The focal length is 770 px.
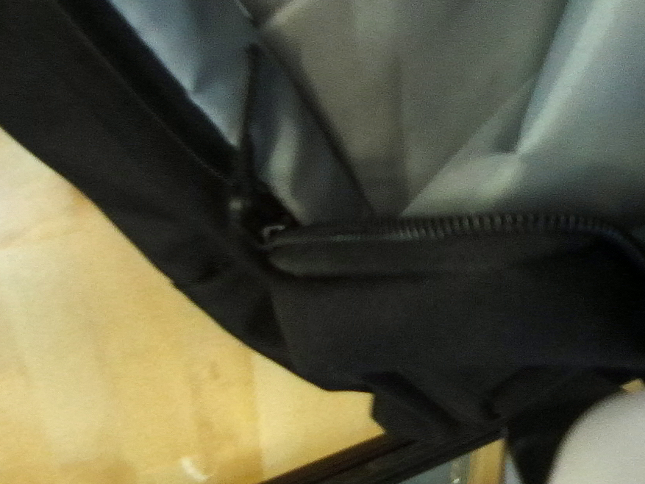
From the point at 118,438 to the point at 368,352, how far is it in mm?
218

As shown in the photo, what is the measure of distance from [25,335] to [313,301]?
174 mm

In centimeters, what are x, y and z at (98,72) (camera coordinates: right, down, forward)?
(-5.1, -3.9, 18.8)

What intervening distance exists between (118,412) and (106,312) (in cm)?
5.4

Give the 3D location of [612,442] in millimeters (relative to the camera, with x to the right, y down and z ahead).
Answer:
(31, 22, 81)

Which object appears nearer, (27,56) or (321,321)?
(321,321)

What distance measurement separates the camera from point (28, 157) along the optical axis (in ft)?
0.878

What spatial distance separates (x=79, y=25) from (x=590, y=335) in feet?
0.430

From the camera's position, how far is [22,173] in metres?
0.270

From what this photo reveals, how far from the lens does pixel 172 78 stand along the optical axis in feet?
0.632

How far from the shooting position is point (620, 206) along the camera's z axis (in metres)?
0.170

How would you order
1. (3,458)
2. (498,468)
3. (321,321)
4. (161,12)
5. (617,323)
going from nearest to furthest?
(617,323), (321,321), (161,12), (3,458), (498,468)

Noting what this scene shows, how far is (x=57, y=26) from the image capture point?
0.184 m

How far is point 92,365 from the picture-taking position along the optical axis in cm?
32.6

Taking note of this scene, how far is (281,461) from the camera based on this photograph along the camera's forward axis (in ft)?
1.336

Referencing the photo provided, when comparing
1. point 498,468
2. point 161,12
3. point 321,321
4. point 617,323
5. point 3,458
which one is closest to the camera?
point 617,323

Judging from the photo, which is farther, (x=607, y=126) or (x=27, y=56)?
(x=27, y=56)

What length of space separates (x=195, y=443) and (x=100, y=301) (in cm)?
9.9

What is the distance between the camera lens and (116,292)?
0.310 m

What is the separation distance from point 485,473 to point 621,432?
43.3 centimetres

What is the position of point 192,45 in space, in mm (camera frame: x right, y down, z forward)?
(-30, -48, 192)

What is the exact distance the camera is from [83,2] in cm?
18.4

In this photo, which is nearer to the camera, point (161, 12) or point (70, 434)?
point (161, 12)
